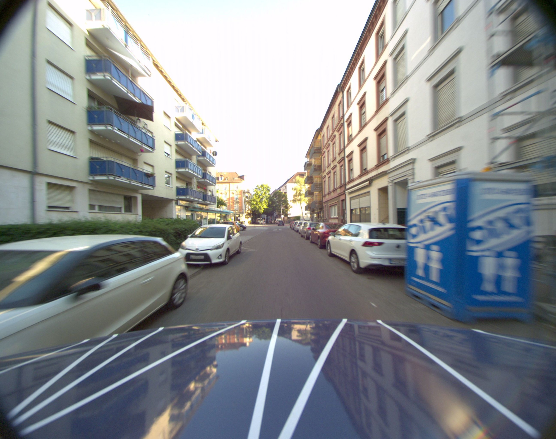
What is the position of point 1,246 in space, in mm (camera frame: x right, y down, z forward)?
(-9620, 856, 6765)

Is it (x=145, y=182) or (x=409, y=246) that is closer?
(x=409, y=246)

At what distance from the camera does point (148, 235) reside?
26.5 feet

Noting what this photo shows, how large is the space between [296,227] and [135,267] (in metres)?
22.6

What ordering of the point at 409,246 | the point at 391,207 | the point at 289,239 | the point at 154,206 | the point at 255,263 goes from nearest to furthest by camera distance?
the point at 409,246 < the point at 255,263 < the point at 391,207 < the point at 289,239 < the point at 154,206

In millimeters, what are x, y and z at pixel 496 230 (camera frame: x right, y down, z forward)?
(3092, 123, 2774)

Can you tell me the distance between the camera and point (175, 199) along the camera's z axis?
63.7 ft

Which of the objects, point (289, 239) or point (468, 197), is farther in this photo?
point (289, 239)

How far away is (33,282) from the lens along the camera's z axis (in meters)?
2.57

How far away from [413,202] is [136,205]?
16.8m

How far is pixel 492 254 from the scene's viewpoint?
2780 millimetres

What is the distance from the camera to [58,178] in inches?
362

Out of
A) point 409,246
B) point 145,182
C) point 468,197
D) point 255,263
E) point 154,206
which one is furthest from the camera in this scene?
point 154,206

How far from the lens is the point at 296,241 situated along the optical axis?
604 inches

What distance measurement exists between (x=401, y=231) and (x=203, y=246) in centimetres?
625

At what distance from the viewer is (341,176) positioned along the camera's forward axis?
2055 cm

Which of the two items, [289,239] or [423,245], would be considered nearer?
[423,245]

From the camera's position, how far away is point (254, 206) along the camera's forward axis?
67233 millimetres

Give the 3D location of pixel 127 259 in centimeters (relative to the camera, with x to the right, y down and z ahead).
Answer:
(-213, 54, 274)

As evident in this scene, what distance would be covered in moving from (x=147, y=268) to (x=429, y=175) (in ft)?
34.2

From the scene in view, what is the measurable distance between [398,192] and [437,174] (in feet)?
9.91

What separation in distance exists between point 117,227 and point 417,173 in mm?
12755

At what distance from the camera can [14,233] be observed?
268 inches
